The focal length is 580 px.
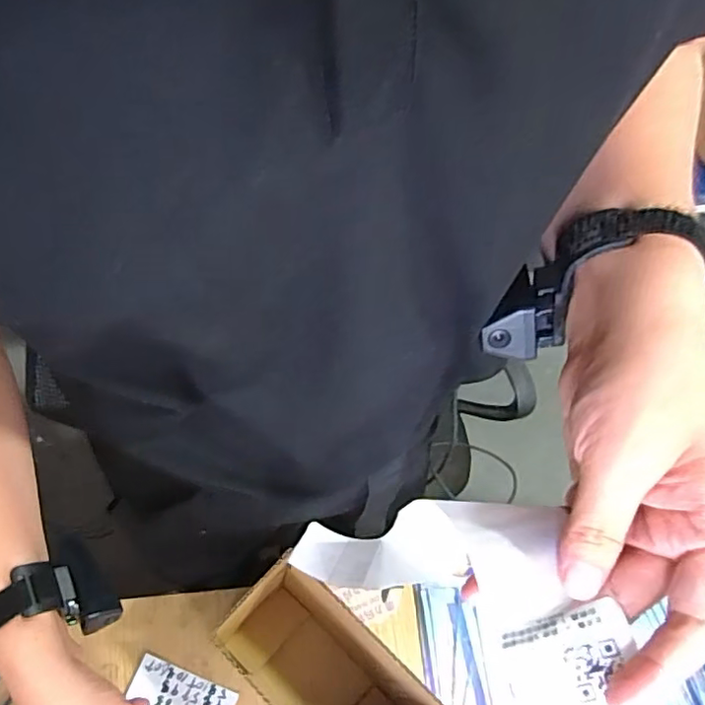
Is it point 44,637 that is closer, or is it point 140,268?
point 140,268

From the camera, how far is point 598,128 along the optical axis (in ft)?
0.939

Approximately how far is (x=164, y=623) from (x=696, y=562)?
572mm

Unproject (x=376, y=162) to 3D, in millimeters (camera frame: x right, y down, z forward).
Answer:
(5, -67, 235)

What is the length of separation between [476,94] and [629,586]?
0.661 feet

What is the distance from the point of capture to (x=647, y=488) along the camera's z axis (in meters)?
0.257

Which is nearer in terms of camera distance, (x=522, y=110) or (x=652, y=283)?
(x=522, y=110)

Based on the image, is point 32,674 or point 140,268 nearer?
point 140,268

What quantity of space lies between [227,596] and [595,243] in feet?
1.819

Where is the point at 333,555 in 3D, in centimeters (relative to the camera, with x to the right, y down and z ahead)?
(-1.9, 18.9, 51.1)

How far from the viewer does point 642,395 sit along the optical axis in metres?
0.257

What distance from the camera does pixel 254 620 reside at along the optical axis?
0.634 meters

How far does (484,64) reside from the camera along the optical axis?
0.227m

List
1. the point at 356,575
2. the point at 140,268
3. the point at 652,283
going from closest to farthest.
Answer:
the point at 140,268
the point at 652,283
the point at 356,575

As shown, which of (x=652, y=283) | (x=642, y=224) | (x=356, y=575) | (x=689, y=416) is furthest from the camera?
(x=356, y=575)

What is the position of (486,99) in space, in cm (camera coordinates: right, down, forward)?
(4.3, -8.5, 23.6)

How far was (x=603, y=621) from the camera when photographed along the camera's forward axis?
0.249 m

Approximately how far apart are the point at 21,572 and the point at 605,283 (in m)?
0.384

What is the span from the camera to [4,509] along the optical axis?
34.3 centimetres

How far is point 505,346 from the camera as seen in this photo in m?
0.354

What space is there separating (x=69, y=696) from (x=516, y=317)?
35.4 cm

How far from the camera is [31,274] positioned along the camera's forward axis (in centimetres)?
21.7

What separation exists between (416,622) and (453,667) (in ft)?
0.207
